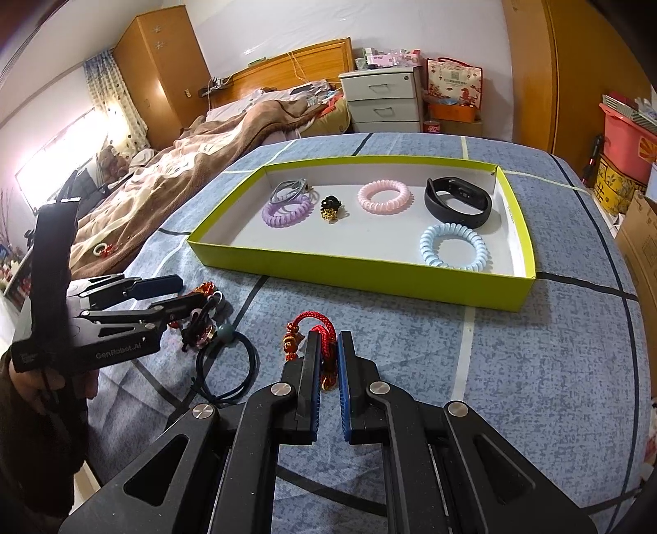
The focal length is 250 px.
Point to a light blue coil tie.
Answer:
(454, 247)

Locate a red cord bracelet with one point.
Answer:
[318, 329]

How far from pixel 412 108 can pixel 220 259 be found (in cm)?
129.6

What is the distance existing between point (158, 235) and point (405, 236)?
333 millimetres

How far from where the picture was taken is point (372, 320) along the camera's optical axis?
153 mm

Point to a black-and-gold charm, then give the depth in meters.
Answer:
[331, 208], 0.225 meters

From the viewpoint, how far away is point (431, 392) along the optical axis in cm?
11.5

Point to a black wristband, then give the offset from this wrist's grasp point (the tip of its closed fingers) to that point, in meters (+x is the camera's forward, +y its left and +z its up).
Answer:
(458,201), offset (0.079, -0.123, 0.106)

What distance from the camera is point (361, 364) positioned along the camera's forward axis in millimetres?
93

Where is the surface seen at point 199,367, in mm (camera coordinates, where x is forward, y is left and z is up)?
(153, 89, -64)

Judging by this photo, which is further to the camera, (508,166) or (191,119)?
(191,119)

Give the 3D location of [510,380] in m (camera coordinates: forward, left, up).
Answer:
(0.103, -0.101, -0.057)

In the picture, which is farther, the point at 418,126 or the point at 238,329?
the point at 418,126

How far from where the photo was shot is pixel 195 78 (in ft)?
5.14

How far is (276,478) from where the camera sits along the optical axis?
3.88 inches

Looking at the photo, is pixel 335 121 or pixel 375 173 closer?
pixel 375 173

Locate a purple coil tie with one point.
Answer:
[286,212]

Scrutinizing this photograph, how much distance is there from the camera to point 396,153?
30.2cm

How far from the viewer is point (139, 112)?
1.66m

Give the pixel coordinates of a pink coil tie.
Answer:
(384, 197)

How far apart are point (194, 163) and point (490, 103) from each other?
171.0 cm

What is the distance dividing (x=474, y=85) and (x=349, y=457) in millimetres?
1686

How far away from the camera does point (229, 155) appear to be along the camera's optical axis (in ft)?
2.40
